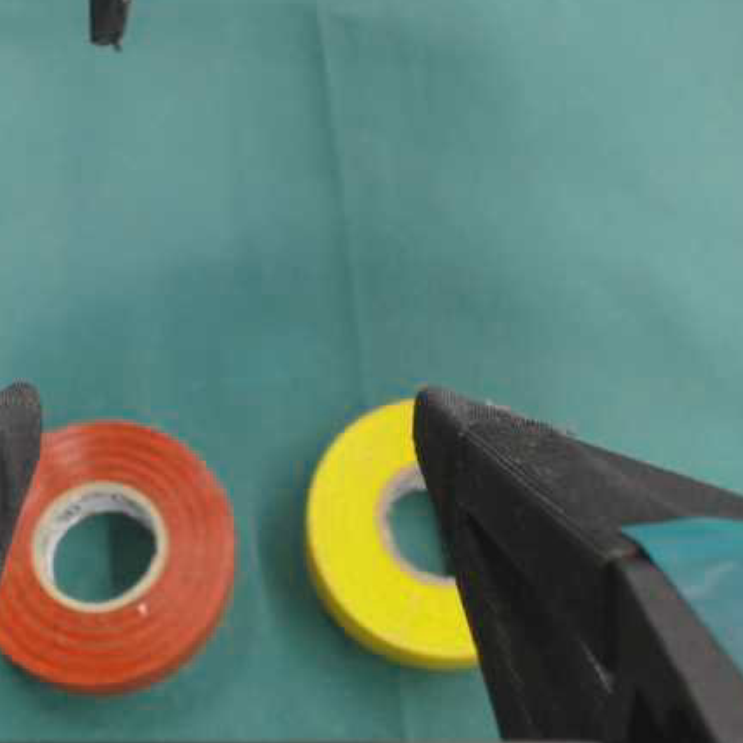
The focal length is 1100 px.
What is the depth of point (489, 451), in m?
0.128
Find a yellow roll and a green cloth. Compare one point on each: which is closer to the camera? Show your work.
Yellow roll: pixel (400, 610), depth ≈ 30.0 cm
Green cloth: pixel (343, 186), depth ≈ 38.4 cm
Comparison: 30.0 < 38.4
Closer: yellow roll
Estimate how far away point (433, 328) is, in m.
0.359
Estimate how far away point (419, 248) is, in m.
0.373
